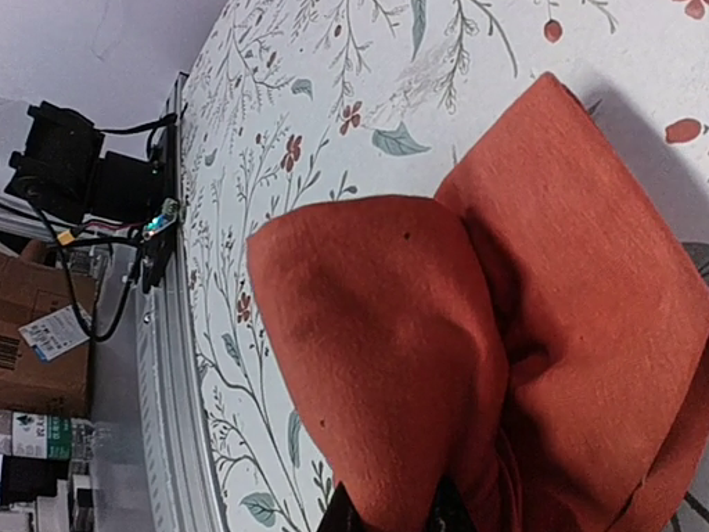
1. How far do the fingertips need to slide left or right to match up with the cloth at pixel (508, 334)?
1) right: 1 inch
2) left: 1 inch
1
2. Please tell me if, in the camera image, the end effector must shift up or down to be aimed at the cloth at pixel (508, 334).
1) up
2) down
1
